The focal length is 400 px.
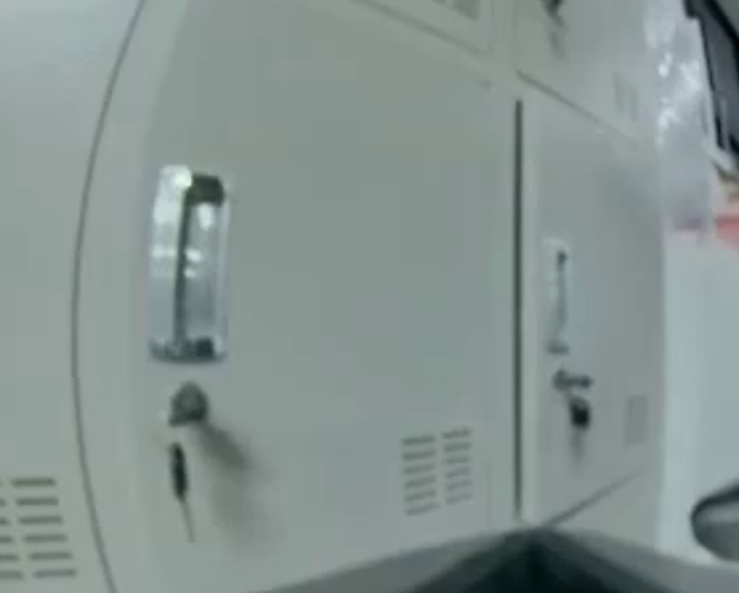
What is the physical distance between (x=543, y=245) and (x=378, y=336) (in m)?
0.178

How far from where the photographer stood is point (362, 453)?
0.279 meters

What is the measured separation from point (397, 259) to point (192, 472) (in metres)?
0.195

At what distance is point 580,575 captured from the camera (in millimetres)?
71

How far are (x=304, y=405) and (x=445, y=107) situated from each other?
0.262 m

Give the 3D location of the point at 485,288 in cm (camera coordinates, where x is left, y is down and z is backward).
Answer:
(-9.6, -0.8, -33.3)

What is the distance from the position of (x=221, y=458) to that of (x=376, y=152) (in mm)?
232

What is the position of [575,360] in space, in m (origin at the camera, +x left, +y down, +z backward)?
(-0.198, 0.062, -0.352)

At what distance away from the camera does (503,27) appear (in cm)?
36.7

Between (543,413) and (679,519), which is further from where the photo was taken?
(679,519)

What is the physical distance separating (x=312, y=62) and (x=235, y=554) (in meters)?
0.335

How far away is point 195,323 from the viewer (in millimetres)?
249

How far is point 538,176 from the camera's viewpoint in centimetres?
35.6

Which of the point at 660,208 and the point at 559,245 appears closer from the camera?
the point at 559,245

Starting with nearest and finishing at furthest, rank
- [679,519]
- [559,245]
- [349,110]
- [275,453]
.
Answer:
[275,453], [349,110], [559,245], [679,519]

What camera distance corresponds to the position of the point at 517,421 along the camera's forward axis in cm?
33.4

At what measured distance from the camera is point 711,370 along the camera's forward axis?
43.1 centimetres

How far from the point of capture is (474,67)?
34.8 cm

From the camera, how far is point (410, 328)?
0.996ft

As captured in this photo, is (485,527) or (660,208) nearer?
(485,527)

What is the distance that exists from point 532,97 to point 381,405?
335 millimetres

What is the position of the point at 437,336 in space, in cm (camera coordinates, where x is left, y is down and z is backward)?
(-5.2, 3.1, -31.2)

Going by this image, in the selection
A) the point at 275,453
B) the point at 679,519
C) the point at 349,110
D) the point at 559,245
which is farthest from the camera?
the point at 679,519
